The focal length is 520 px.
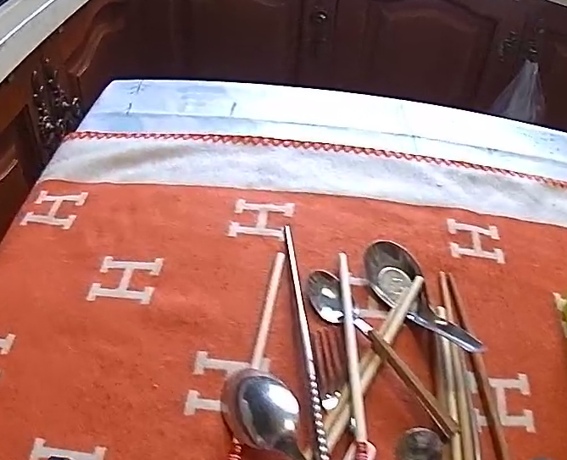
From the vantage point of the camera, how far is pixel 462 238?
1.349ft

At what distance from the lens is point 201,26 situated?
0.944 metres

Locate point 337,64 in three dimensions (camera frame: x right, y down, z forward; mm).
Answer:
(102, -324, 978)

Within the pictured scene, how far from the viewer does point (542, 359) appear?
32.8cm

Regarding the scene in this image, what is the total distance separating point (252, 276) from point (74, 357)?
0.444 feet

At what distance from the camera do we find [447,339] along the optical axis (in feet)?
1.069

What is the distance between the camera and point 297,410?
285 mm

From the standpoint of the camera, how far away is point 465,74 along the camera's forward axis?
0.967 meters

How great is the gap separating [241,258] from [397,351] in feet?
0.427

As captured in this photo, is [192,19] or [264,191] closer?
[264,191]

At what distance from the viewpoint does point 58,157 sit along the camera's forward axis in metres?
0.460

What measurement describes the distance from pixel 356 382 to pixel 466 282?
13.6cm

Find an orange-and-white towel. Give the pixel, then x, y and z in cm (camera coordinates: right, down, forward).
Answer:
(113, 367), at (-10.7, 8.3, 30.5)

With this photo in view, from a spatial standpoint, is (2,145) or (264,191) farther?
(2,145)

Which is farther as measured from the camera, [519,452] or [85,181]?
[85,181]

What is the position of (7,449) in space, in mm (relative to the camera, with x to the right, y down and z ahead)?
(-166, 124, 258)

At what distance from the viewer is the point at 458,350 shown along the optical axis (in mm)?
325

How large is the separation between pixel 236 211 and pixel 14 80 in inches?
12.49
